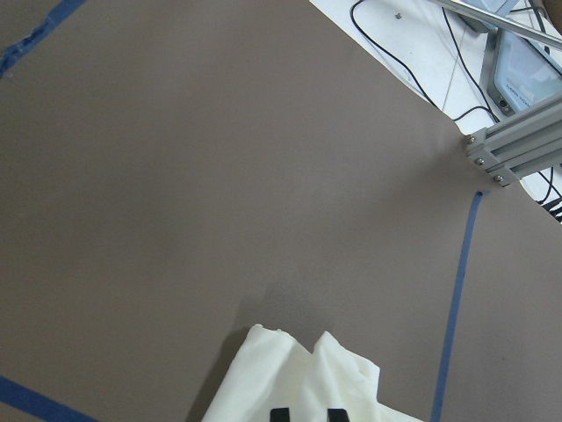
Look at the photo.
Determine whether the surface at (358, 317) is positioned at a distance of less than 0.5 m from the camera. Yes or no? Yes.
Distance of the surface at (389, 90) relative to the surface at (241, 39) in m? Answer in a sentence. The distance from the surface at (241, 39) to the surface at (389, 90) is 0.168 m.
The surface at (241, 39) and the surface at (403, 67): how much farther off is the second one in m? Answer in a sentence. Behind the surface at (241, 39), at a greater camera distance, sits the surface at (403, 67), by 0.280 m.
